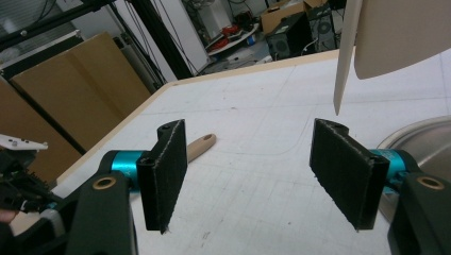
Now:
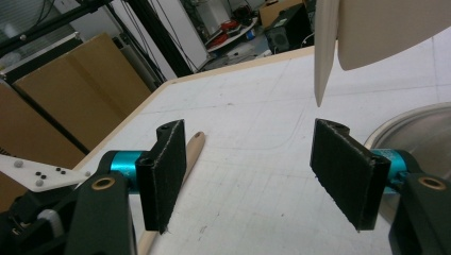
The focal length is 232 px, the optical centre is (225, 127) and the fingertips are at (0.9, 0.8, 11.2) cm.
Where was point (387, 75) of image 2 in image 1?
[395, 86]
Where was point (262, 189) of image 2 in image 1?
[267, 196]
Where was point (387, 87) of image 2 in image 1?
[395, 97]
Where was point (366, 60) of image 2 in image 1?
[381, 68]
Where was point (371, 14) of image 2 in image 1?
[390, 23]
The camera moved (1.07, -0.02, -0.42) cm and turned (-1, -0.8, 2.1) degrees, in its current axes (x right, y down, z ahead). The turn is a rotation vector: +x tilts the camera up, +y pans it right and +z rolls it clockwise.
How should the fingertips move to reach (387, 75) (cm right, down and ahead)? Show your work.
In image 1: (395, 86)
Lens distortion: small
Without the rotation = (395, 86) rotated by (1, 0.8, -2.1) degrees = (399, 75)
Shift in x = 399 − 387 = 12 px
Pixels from centre = 399 − 225 = 174 px
Depth = (focal length × move right − pixels from centre × move ahead) / shift = (232 × 1.07 − 174 × (-0.42)) / 12 = (248.24 − (-73.08)) / 12 = 321.32 / 12 = 26.8 cm
Right of the camera ≈ 19.0 cm
Down from the camera ≈ -6.0 cm
Offset = (right, down, depth) − fingertips = (19.0, -6.0, 26.8) − (0.9, 0.8, 11.2) = (18.1, -6.8, 15.6) cm
Would closing now pinch that exact spot? no
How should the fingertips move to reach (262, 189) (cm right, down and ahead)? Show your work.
In image 1: (267, 196)
Lens distortion: small
Without the rotation = (267, 196) rotated by (1, 0.8, -2.1) degrees = (273, 190)
Shift in x = 273 − 262 = 11 px
Pixels from centre = 273 − 225 = 48 px
Depth = (focal length × move right − pixels from centre × move ahead) / shift = (232 × 1.07 − 48 × (-0.42)) / 11 = (248.24 − (-20.16)) / 11 = 268.4 / 11 = 24.4 cm
Right of the camera = (x − centre x) × depth / focal length = (262 − 225) × 24.4 / 232 = 3.9 cm
Down from the camera = (y − centre y) × depth / focal length = (189 − 127) × 24.4 / 232 = 6.5 cm
Offset = (right, down, depth) − fingertips = (3.9, 6.5, 24.4) − (0.9, 0.8, 11.2) = (3.0, 5.7, 13.2) cm
Would closing now pinch that exact spot? no
